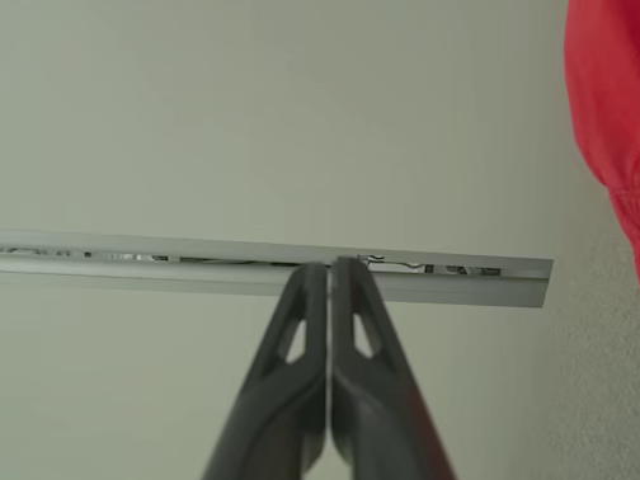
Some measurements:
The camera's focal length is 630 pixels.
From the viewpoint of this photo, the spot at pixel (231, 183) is 30.0 in away.
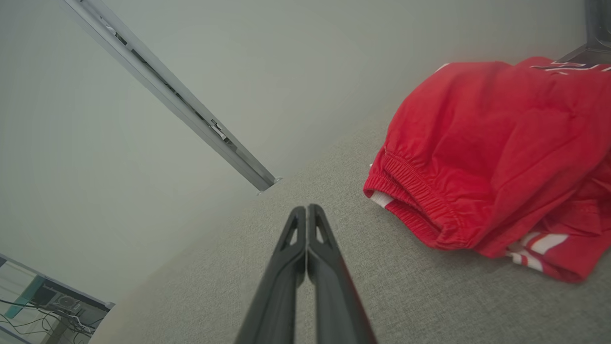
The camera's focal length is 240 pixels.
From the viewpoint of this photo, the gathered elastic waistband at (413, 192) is 7.8 in away.
